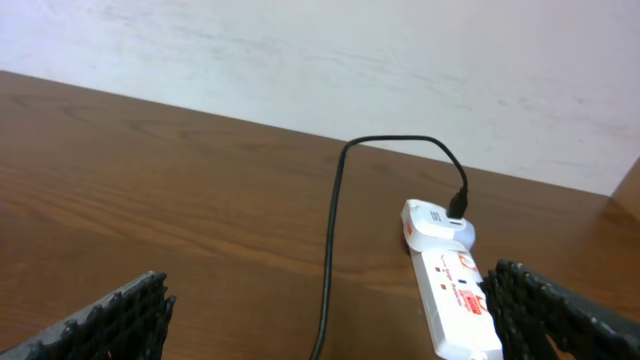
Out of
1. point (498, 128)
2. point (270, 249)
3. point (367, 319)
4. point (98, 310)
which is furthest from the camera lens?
point (498, 128)

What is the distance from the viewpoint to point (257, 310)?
274 mm

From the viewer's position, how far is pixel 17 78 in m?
0.607

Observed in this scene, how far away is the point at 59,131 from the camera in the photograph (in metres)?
0.469

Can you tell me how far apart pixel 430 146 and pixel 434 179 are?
11.4 centimetres

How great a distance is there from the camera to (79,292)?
26.1 centimetres

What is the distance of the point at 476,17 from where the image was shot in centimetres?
51.5

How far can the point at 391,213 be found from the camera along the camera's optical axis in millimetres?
429

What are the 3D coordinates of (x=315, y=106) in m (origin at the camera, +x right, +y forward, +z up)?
(-0.003, 0.612, 0.136)

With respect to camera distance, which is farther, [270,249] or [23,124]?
[23,124]

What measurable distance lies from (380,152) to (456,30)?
234 millimetres

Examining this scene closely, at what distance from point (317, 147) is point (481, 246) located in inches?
11.63

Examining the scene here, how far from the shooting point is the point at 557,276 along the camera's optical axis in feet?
1.242

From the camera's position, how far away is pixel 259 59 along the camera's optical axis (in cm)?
57.7

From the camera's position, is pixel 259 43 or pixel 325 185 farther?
pixel 259 43

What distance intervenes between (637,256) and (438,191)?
279 millimetres

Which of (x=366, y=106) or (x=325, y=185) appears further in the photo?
(x=366, y=106)

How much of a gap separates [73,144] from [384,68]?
494 mm

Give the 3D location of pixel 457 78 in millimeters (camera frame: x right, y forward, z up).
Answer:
(245, 563, 174)

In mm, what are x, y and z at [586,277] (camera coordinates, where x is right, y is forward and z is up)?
(326, 388, -120)

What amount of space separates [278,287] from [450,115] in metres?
0.464

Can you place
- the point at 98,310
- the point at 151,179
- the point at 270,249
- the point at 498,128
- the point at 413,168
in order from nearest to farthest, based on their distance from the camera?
the point at 98,310, the point at 270,249, the point at 151,179, the point at 413,168, the point at 498,128

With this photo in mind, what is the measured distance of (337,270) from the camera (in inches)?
12.90
